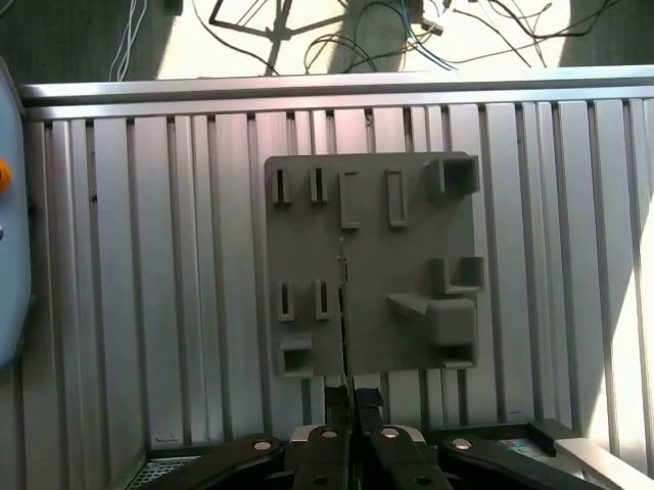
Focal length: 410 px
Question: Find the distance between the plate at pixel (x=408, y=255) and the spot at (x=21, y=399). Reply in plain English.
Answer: The distance is about 401 mm.

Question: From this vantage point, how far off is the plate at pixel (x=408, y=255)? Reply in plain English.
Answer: Approximately 402 mm.

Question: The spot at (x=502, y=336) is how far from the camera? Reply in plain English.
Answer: Estimated at 413 mm.

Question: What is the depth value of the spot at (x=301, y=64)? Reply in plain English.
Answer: 1249 mm or so.

